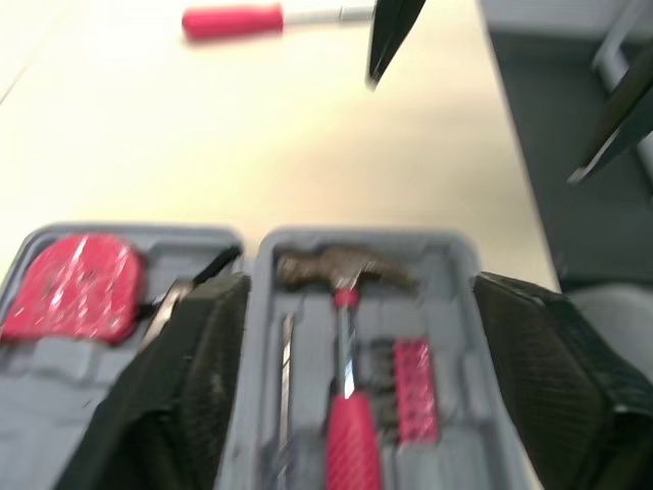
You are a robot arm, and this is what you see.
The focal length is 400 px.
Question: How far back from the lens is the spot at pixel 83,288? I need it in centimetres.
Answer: Somewhere near 19.7 centimeters.

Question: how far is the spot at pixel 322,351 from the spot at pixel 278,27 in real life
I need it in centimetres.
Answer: I'd say 30.4 centimeters.

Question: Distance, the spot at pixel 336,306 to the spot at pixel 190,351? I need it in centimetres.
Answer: About 14.3 centimeters.

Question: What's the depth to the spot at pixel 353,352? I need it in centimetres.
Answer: Its depth is about 19.4 centimeters.

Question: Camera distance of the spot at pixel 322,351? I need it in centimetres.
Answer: It's roughly 19.0 centimeters from the lens.

